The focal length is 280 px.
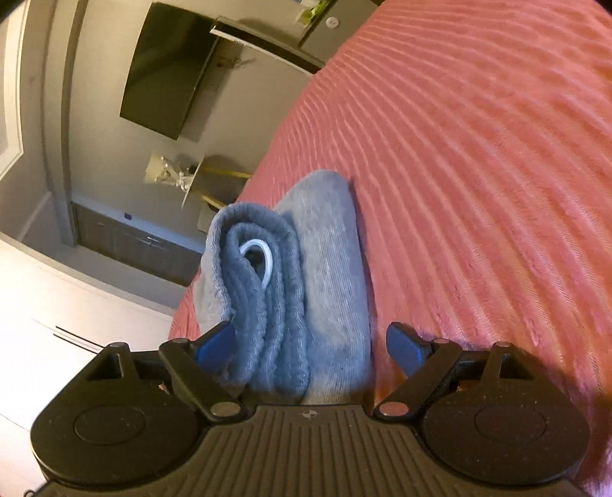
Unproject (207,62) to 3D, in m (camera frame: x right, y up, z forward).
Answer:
(-0.739, 1.426, 1.571)

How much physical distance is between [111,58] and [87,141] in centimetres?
103.4

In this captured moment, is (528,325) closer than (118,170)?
Yes

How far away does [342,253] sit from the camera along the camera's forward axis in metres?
0.185

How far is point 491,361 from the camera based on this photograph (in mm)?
71

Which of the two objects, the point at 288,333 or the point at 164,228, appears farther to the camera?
the point at 164,228

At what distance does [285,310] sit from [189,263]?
12.214 feet

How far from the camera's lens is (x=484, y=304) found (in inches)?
3.92

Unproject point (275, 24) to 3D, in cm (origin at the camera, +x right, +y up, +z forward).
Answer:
(-23.0, 153.4, 135.7)

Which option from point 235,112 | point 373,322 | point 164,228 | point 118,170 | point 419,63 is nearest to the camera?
point 373,322

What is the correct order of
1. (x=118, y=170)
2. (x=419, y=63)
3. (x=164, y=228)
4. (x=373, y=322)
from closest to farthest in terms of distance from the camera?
(x=373, y=322), (x=419, y=63), (x=118, y=170), (x=164, y=228)

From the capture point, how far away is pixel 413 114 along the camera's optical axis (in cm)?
18.3

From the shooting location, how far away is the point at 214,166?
245.3cm

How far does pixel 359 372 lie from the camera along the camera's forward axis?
0.136 m

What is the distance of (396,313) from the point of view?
142mm

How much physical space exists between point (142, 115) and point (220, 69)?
31.84 inches

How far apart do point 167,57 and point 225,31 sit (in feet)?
2.101

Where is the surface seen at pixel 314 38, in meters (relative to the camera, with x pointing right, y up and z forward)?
(0.017, 1.149, 1.130)

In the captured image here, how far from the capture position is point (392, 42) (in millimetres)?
255

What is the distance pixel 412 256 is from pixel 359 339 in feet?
0.178

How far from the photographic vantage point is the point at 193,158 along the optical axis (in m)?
2.375

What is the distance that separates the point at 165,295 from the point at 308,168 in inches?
157.90
